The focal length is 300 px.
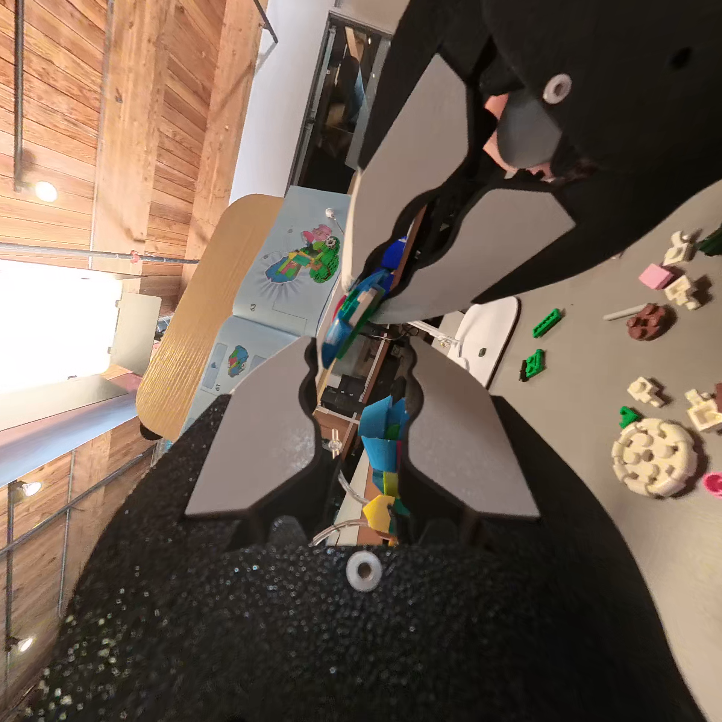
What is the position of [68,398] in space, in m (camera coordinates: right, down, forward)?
(-0.519, 0.066, 0.537)

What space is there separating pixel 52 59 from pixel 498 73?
3.396 metres

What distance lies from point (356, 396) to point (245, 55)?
381.8cm

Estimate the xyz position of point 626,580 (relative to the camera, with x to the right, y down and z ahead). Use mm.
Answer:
(46, 38, 52)

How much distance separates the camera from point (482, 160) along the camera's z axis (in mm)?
1290

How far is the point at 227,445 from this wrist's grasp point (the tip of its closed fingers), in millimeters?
82

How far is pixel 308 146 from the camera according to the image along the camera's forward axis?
355.8 cm

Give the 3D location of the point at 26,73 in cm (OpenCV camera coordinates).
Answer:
(-209.3, -180.3, 189.8)

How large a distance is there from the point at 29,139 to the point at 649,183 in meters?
3.317

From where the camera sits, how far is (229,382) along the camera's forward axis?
34.9 cm

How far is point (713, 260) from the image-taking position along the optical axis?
0.118 meters

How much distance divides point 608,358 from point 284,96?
4447mm

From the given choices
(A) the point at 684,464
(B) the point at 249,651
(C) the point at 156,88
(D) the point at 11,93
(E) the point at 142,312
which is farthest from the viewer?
(C) the point at 156,88

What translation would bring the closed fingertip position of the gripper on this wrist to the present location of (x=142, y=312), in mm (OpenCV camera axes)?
(-446, -89, 475)

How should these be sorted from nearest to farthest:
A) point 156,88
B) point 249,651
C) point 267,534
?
point 249,651, point 267,534, point 156,88

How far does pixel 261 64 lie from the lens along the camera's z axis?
3283mm

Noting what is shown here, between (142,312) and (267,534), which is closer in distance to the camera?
(267,534)

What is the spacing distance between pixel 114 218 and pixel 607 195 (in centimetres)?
350.0

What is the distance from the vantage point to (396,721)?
36mm

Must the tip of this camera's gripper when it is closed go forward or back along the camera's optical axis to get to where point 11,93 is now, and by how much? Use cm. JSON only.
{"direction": "forward", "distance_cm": 172.2}

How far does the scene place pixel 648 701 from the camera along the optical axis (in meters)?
0.039

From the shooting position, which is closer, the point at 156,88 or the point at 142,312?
the point at 142,312

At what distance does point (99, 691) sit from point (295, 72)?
4591 millimetres

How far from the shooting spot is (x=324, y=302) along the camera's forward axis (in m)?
0.345

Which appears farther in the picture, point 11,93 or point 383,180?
point 11,93

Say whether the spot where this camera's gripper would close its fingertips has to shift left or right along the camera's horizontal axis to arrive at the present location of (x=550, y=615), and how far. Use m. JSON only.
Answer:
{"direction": "right", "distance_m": 0.028}

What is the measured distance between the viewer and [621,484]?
0.121 metres
